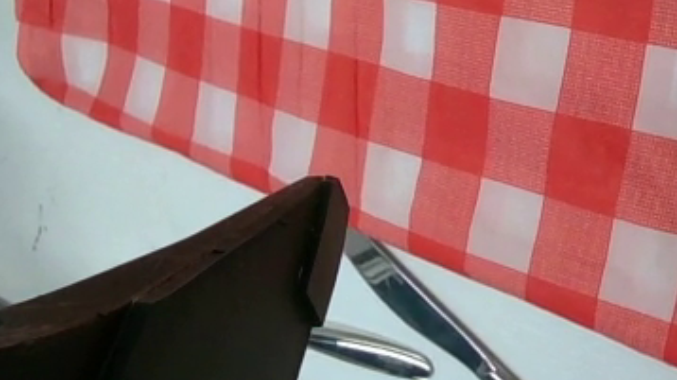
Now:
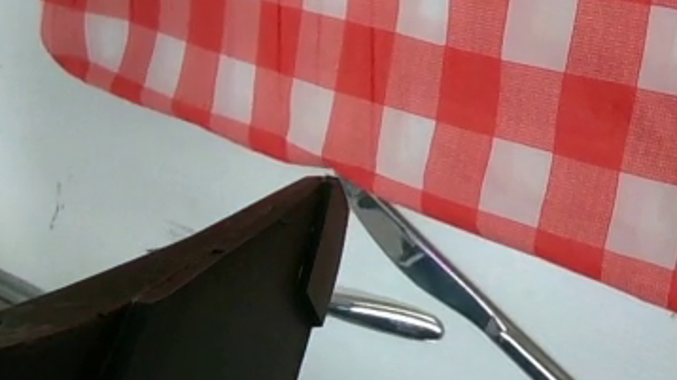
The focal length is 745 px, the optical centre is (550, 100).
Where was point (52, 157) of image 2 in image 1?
[33, 179]
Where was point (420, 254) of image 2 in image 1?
[408, 290]
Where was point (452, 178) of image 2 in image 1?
[440, 219]
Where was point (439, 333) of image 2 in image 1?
[429, 371]
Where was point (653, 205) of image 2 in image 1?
[649, 253]
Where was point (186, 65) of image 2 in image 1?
[165, 91]
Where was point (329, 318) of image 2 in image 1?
[316, 352]
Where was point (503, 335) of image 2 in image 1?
[494, 376]
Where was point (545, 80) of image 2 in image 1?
[535, 120]
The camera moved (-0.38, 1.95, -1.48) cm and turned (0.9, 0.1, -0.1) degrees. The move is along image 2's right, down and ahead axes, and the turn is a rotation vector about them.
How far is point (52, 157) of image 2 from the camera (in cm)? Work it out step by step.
In image 1: (33, 179)
Lens distortion: too large to triangulate
Depth ≈ 49.2 cm
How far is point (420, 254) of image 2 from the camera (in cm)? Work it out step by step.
In image 1: (408, 290)
Lens distortion: small
Corrected for the turn = (408, 290) rotated by (-0.9, -0.1, 0.1) degrees = (406, 302)
Shift in y = 302 - 254 = 48 px
Pixels from centre = 302 - 100 = 202 px
Depth = (focal length * move down - pixels from centre * move ahead) / shift = (745 * 1.95 - 202 * (-1.48)) / 48 = (1452.75 - (-298.96)) / 48 = 1751.71 / 48 = 36.5 cm
